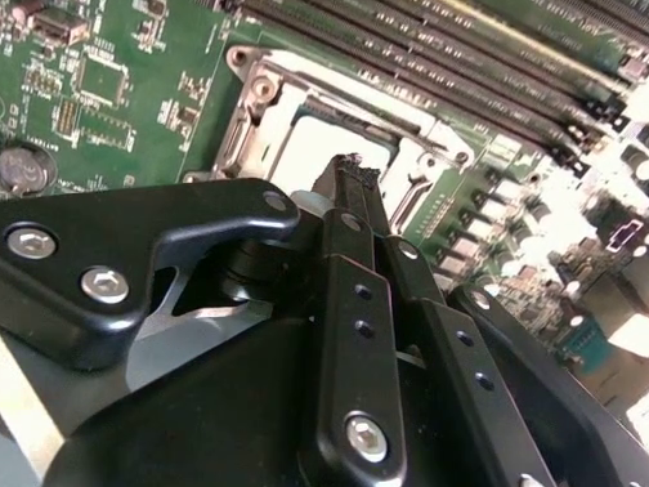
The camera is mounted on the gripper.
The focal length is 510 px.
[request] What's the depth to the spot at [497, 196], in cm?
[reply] Around 20.8 centimeters
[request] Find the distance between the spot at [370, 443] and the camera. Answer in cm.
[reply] Around 6.5 centimeters
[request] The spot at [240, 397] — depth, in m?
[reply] Around 0.070 meters
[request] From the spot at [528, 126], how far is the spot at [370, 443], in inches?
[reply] Around 6.4 inches
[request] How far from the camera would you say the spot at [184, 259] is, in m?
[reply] Around 0.095 meters
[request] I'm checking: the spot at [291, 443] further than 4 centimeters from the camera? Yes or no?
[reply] Yes
